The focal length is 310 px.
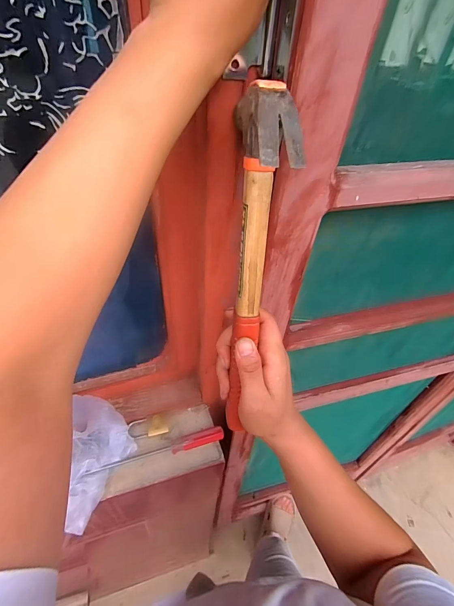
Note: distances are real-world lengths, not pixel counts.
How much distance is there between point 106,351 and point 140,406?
127 mm

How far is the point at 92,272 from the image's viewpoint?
173 mm

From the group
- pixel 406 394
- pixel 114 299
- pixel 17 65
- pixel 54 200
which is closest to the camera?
pixel 54 200

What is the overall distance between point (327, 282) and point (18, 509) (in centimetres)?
35.6

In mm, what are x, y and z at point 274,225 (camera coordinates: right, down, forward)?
(42, -68, 275)

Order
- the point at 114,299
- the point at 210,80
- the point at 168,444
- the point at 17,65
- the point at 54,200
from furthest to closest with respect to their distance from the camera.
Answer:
the point at 114,299 > the point at 168,444 > the point at 17,65 > the point at 210,80 > the point at 54,200

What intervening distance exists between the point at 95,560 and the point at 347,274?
55.39 inches

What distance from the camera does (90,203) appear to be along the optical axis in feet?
0.528

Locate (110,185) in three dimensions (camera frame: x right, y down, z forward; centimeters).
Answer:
(-6.2, -6.3, 16.6)

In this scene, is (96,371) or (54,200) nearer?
(54,200)

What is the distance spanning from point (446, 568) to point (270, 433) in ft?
5.354

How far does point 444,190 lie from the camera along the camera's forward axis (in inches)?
12.12

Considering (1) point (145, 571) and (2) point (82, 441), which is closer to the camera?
(2) point (82, 441)

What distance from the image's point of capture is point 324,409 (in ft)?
3.666

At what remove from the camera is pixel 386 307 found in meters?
0.460

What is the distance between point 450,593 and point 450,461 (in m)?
1.696

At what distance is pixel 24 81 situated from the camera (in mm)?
235

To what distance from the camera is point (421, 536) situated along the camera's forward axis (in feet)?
4.465

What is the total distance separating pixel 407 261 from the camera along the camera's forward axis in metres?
0.418

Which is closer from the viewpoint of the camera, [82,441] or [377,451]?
[82,441]

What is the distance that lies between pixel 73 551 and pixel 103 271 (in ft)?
3.736

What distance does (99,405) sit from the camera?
1.584 feet

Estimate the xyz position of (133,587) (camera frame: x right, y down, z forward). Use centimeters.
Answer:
(-34.7, 106.2, 116.3)
